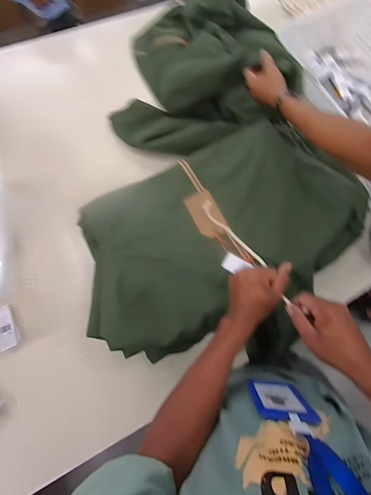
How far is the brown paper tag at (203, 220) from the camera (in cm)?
57.1
